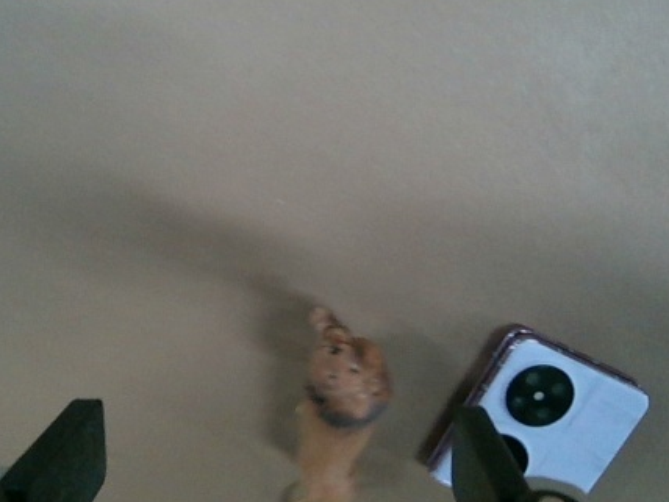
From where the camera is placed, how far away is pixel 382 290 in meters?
0.281

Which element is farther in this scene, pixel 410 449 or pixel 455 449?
pixel 410 449

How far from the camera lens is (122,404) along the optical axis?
29.6 centimetres

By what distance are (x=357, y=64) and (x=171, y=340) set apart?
152mm

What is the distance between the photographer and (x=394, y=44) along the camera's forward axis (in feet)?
0.815

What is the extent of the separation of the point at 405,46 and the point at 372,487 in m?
0.214

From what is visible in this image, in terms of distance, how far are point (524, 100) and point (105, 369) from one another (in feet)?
0.749

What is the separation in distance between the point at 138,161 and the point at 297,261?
0.083 metres

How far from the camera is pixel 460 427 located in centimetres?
14.6

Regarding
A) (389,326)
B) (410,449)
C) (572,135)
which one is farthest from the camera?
(410,449)

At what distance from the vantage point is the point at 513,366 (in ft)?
0.894

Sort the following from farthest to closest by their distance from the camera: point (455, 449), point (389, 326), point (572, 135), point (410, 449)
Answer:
point (410, 449) → point (389, 326) → point (572, 135) → point (455, 449)

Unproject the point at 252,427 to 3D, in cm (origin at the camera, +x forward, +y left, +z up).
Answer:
(30.2, 4.0, -8.6)

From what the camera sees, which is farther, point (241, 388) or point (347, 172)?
point (241, 388)

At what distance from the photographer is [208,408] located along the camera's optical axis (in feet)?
0.978

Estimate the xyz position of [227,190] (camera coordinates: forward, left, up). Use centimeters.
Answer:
(26.5, 4.7, 2.7)

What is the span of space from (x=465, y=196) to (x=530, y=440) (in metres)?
0.118

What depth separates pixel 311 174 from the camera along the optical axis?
26.4 centimetres

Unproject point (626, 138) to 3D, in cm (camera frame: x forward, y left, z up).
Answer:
(26.3, -12.6, 4.9)

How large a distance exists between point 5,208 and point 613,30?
27.4cm

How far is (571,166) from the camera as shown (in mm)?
266

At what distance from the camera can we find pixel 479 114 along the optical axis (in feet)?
0.847

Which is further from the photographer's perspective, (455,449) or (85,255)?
(85,255)
